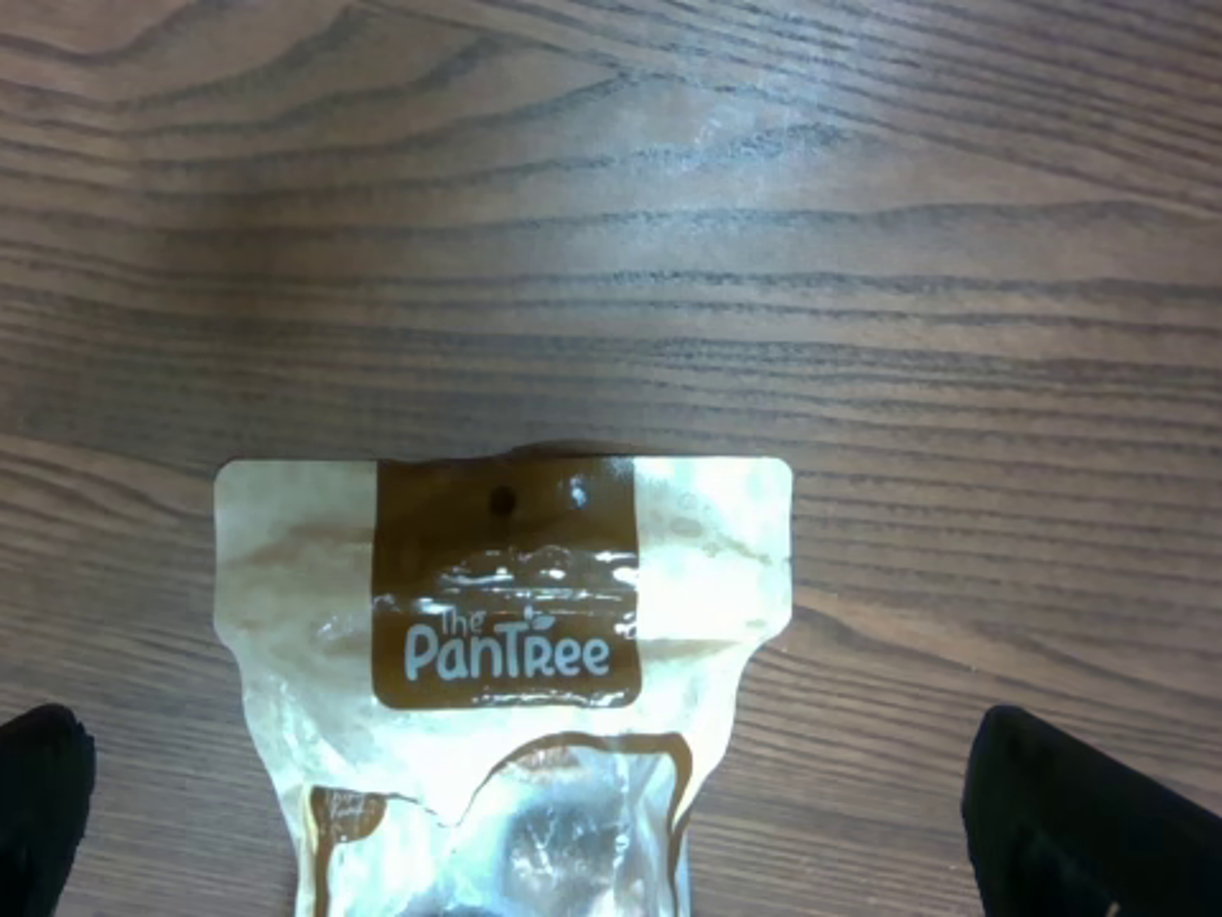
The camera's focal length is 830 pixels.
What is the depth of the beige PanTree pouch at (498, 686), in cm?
23.1
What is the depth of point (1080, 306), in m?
0.213
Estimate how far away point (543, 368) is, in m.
0.217
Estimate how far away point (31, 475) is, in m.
0.225
